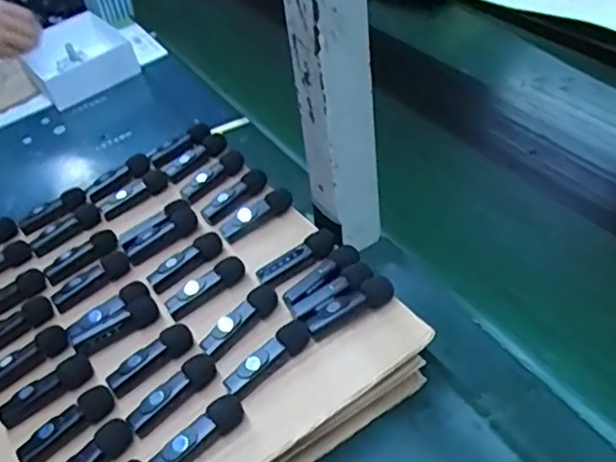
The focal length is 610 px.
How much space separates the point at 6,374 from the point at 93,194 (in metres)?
0.187

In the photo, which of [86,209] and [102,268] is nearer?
[102,268]

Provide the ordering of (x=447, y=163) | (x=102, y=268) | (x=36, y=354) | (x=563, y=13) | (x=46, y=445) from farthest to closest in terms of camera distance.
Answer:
(x=563, y=13)
(x=447, y=163)
(x=102, y=268)
(x=36, y=354)
(x=46, y=445)

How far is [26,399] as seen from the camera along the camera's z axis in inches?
16.09

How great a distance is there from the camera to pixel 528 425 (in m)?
0.400

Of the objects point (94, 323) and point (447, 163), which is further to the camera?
point (447, 163)

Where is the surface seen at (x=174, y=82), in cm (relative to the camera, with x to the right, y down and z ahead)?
(-17.2, -19.1, 78.6)

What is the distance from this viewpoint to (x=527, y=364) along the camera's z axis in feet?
1.423

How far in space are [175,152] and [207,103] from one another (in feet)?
0.605

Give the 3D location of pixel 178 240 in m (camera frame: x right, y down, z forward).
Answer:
(-0.107, 0.008, 0.504)

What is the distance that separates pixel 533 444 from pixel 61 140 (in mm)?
620

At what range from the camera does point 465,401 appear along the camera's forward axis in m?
0.415

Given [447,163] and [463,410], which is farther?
[447,163]

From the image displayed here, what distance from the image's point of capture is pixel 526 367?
43.1cm

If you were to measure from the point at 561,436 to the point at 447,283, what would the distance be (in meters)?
0.144

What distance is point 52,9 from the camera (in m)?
0.931

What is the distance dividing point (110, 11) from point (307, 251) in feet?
2.061

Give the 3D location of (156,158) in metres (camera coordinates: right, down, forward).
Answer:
(-0.144, -0.069, 0.579)

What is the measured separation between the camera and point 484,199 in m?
0.594

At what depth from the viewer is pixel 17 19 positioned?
0.734 m

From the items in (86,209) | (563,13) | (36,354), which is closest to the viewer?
(36,354)

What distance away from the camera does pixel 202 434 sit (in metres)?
0.367

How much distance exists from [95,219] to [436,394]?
0.320 m
